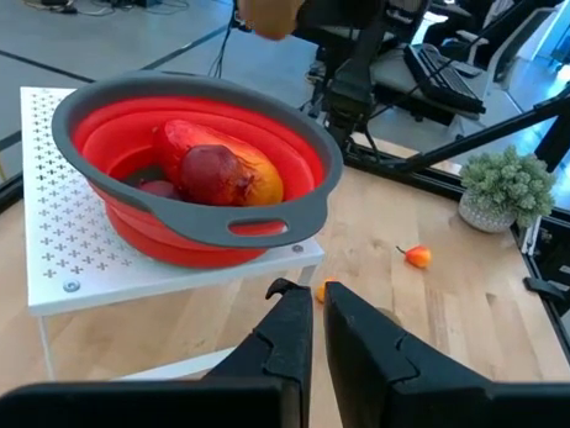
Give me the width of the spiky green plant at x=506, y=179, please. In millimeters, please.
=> 96 millimeters
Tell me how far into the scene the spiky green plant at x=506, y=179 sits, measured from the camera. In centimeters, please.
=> 61.9 centimeters
